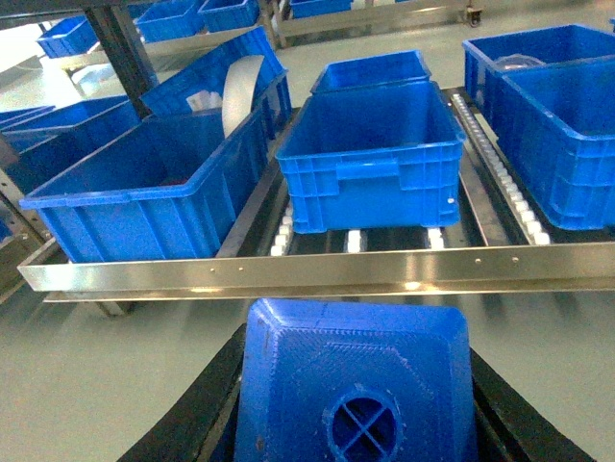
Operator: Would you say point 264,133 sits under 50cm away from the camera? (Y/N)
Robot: N
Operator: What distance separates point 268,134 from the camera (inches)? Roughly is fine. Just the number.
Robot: 46
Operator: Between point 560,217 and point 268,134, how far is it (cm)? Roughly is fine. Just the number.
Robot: 82
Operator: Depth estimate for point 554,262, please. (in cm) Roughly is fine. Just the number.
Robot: 61
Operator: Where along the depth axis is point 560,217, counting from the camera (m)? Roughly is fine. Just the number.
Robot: 0.64
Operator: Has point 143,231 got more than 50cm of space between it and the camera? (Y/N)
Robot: Y
